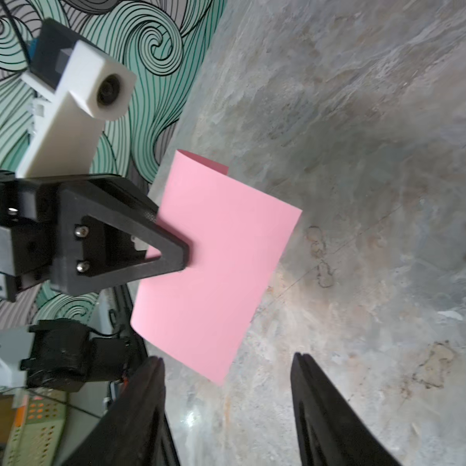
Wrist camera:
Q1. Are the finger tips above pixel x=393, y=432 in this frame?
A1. Yes.

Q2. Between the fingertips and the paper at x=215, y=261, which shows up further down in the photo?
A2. The fingertips.

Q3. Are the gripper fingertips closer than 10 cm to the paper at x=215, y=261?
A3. Yes.

